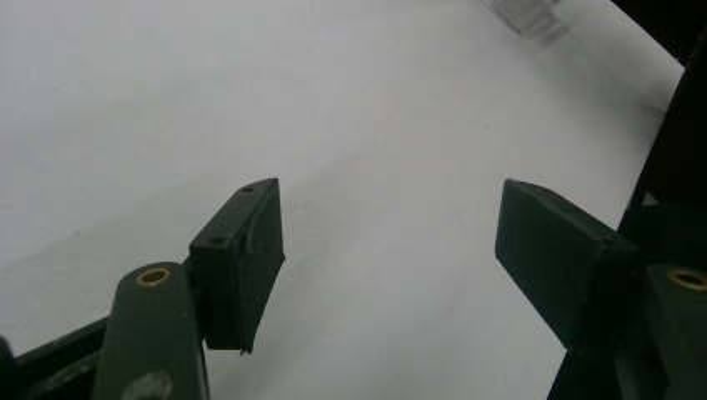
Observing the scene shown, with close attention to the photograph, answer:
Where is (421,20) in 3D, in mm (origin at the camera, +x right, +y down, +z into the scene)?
(52, -134, 270)

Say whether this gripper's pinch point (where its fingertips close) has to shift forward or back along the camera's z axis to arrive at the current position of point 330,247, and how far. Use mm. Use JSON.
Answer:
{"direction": "forward", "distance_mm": 52}

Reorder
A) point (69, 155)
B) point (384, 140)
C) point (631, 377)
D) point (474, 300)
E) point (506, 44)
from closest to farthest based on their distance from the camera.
point (631, 377) < point (69, 155) < point (474, 300) < point (384, 140) < point (506, 44)

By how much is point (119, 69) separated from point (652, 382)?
0.687 ft

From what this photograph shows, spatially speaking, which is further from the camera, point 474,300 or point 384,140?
point 384,140

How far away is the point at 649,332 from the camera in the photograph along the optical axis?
6.4 cm

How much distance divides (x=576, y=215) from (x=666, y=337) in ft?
0.097

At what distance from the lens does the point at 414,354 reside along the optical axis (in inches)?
6.15

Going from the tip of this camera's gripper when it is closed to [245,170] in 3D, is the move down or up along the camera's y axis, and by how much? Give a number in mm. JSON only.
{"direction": "up", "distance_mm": 20}

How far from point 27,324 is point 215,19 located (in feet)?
0.542

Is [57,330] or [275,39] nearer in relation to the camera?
[57,330]

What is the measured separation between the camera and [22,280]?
0.119 m

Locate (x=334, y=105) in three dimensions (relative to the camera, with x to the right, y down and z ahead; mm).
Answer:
(-10, -52, 202)

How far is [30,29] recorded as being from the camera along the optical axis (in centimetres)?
15.7

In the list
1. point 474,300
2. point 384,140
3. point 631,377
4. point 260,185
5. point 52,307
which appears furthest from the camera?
point 384,140

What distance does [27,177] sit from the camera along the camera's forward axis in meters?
0.132

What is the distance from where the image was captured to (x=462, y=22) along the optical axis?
0.291 meters

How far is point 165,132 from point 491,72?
23.1 cm

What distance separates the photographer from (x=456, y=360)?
0.162m

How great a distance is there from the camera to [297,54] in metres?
0.209

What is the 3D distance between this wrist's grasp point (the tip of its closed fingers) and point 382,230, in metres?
0.066

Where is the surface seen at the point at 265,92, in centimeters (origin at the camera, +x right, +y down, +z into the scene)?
(-4.5, -5.6, 18.9)

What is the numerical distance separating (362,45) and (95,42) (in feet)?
0.476

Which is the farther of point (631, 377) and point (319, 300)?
point (319, 300)

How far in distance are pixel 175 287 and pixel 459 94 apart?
0.750 feet

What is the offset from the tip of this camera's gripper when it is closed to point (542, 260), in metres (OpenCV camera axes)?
(0.035, 0.008, -0.026)

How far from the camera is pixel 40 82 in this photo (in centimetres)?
14.8
